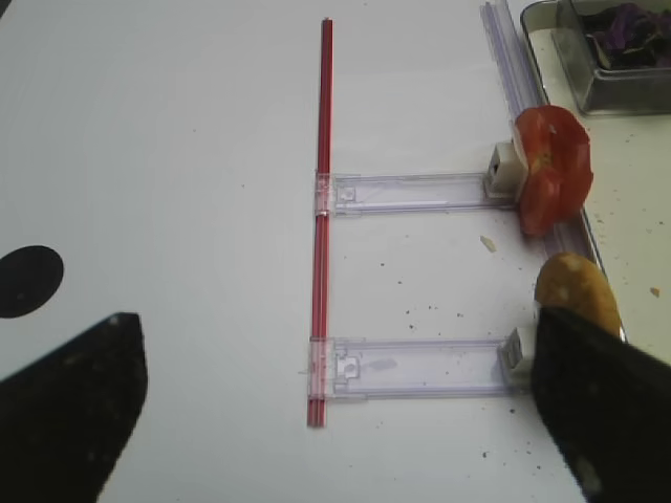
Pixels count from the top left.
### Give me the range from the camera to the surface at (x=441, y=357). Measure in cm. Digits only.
31.2

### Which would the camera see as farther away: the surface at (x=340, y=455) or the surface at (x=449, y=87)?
surface at (x=449, y=87)

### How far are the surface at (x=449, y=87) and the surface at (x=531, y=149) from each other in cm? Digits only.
12.2

